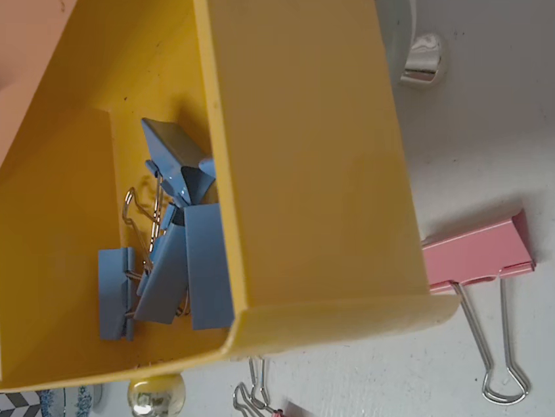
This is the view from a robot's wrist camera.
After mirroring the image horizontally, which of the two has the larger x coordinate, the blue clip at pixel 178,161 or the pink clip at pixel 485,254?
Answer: the blue clip
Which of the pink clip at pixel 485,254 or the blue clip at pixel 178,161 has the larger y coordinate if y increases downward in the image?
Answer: the pink clip
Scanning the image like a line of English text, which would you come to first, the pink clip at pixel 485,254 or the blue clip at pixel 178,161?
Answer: the blue clip
